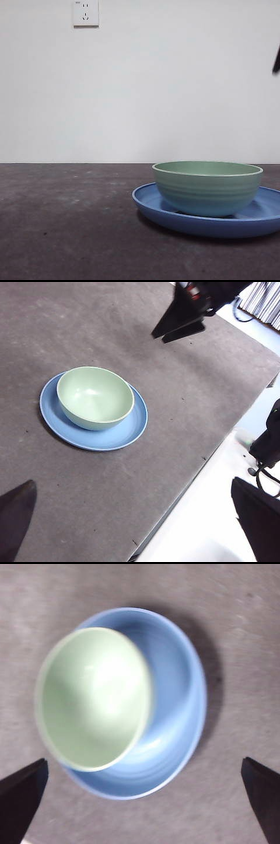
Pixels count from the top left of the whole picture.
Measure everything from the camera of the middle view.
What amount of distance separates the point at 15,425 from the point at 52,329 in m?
0.306

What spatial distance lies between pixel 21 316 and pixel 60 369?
0.641 feet

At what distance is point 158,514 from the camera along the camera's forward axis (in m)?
0.420

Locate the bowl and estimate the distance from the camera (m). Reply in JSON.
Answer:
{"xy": [94, 397], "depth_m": 0.522}

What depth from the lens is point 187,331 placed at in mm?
489

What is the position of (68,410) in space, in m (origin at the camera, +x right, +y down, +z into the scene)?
(-0.117, -0.018, 0.428)

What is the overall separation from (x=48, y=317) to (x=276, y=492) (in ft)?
2.157

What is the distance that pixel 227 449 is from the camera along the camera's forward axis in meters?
0.566

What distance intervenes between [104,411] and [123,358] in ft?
0.662

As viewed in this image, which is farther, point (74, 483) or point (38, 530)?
point (74, 483)

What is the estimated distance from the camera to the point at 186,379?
681mm

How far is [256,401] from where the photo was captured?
29.16 inches

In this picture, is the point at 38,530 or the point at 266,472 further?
the point at 266,472

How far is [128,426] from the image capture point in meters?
0.506

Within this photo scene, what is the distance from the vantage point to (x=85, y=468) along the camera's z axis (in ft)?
1.416

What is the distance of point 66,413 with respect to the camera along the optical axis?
1.441 feet

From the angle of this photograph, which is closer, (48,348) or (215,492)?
(215,492)

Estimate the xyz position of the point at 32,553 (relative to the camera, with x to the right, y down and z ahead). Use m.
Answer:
(-0.136, 0.166, 0.334)
